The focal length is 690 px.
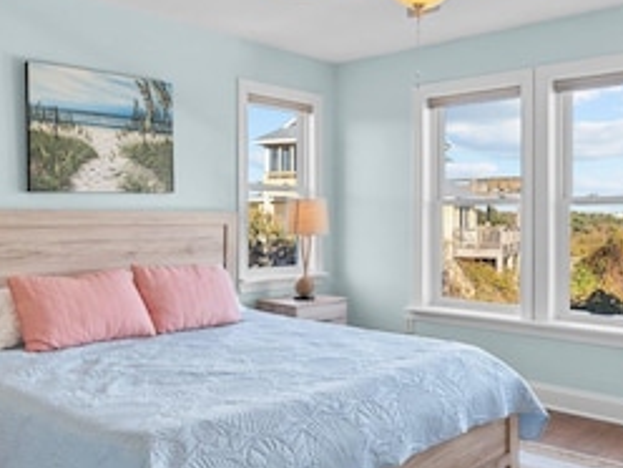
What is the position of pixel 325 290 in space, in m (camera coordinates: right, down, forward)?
(0.12, 0.45, 5.54)

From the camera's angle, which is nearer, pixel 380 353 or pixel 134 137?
pixel 380 353

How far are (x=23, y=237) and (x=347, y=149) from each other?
260 centimetres

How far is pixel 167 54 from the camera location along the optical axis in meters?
4.40

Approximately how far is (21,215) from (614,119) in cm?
346

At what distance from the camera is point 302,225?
4.88 meters

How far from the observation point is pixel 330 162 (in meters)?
5.52

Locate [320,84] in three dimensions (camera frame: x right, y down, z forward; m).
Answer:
(0.08, -1.17, 5.42)

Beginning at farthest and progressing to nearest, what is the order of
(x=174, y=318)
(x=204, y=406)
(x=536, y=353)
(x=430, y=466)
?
1. (x=536, y=353)
2. (x=174, y=318)
3. (x=430, y=466)
4. (x=204, y=406)

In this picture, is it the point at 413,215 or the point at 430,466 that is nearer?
the point at 430,466

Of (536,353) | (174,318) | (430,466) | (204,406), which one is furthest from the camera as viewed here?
(536,353)

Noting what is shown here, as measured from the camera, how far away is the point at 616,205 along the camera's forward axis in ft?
13.5

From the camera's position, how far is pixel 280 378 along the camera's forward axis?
2628mm

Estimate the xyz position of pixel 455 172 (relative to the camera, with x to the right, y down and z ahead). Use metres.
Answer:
(1.05, -0.44, 4.93)

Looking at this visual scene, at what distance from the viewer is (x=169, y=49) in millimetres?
4413

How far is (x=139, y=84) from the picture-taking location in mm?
4231

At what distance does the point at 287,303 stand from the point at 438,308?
43.2 inches

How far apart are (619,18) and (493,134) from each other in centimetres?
107

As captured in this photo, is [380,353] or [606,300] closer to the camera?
[380,353]

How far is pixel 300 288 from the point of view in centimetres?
494

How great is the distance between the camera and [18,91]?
376cm

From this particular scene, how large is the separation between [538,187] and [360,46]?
5.40 feet

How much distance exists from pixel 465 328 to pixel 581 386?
847 mm
